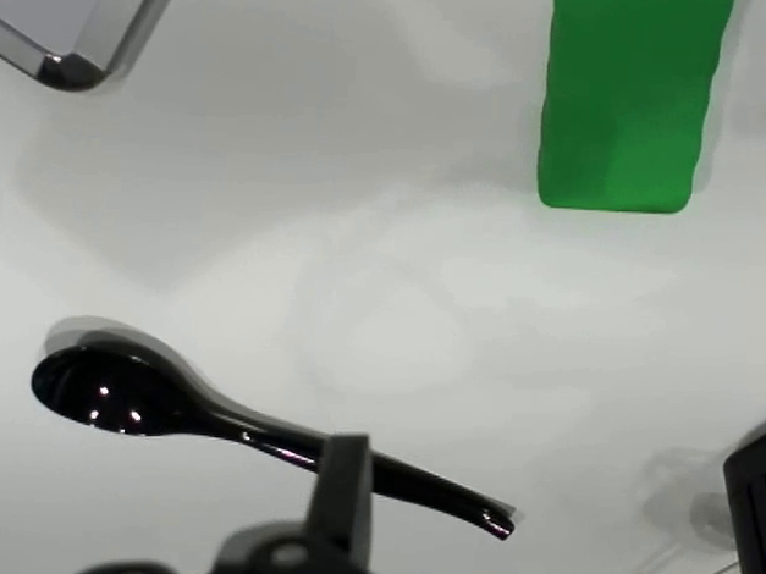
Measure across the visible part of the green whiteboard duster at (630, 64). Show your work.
Real span ≈ 5.4 cm
Edge pixels: (550, 57), (715, 72)
Apparent span = √((715 - 550)² + (72 - 57)²) = 166 px
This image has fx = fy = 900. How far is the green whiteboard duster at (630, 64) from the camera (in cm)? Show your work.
Distance = focal length · real span / apparent span = 900 · 5.4 / 166 = 29.3 cm
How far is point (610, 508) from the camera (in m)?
0.470
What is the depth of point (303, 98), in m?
0.329
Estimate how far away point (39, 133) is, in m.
0.347
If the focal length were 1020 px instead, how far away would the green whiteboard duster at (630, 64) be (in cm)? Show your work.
Distance = focal length · real span / apparent span = 1020 · 5.4 / 166 = 33.2 cm
